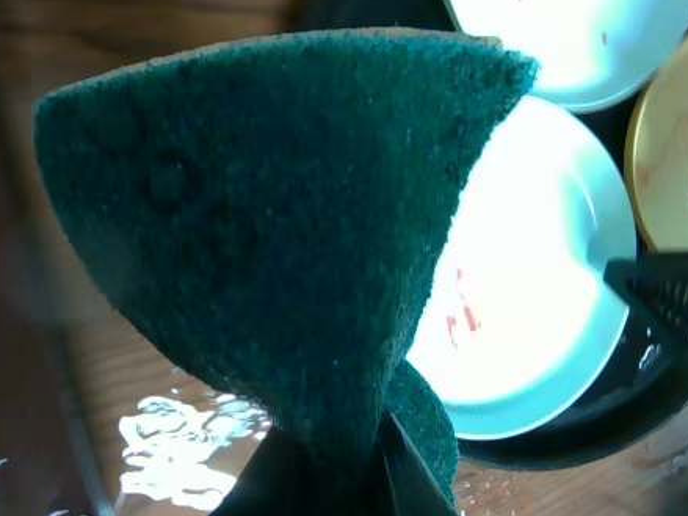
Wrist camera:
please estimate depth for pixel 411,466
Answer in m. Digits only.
0.069
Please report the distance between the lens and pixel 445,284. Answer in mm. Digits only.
284
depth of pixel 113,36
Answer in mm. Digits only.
221
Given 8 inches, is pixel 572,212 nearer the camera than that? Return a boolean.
False
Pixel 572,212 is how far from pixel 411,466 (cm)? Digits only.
28.1
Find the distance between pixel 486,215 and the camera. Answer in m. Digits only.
0.288
